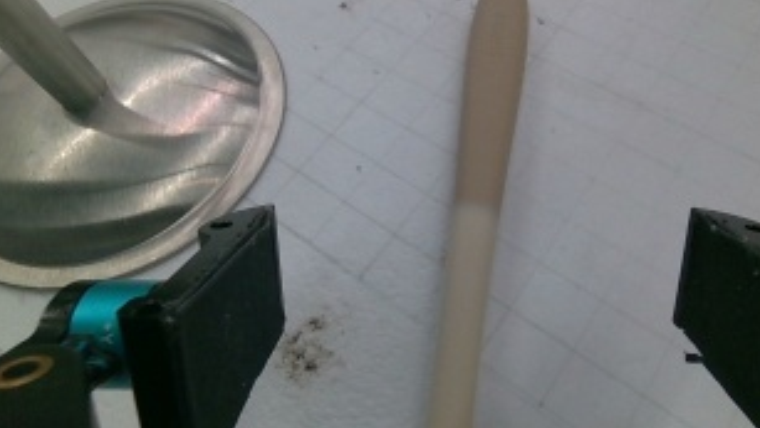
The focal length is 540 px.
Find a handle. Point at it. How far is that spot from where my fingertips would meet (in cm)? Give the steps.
Where the fingertips would meet: at (472, 248), depth ≈ 11.4 cm
Handle: at (476, 201), depth ≈ 19.4 cm
Ahead = object depth - fingertip depth = 19.4 - 11.4 = 8.0 cm
Right of the fingertips ≈ 0.8 cm
Down from the fingertips ≈ -1.2 cm
Straight-line distance = sqrt(ahead^2 + right^2 + down^2) = sqrt(8.0^2 + 0.8^2 + (-1.2)^2) = 8.1 cm
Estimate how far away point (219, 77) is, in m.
0.224
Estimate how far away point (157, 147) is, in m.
0.210
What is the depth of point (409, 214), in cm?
19.6
